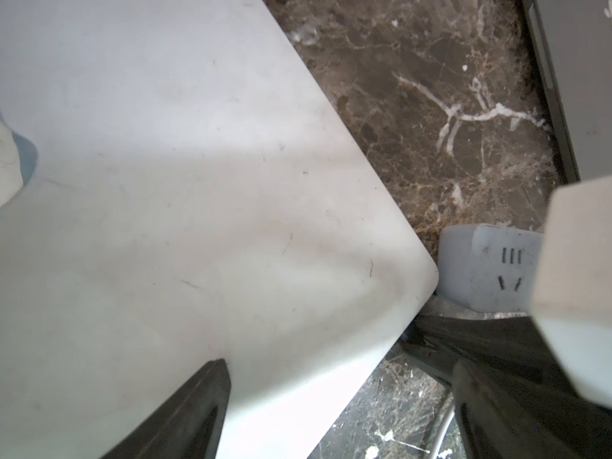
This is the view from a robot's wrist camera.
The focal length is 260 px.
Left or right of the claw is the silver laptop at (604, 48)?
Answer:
Right
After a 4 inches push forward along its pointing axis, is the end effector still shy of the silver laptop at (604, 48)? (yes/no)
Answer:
Yes
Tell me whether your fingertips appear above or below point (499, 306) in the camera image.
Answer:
Below
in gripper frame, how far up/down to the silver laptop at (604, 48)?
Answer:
Up by 4.6 inches
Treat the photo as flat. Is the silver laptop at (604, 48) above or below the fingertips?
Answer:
Above
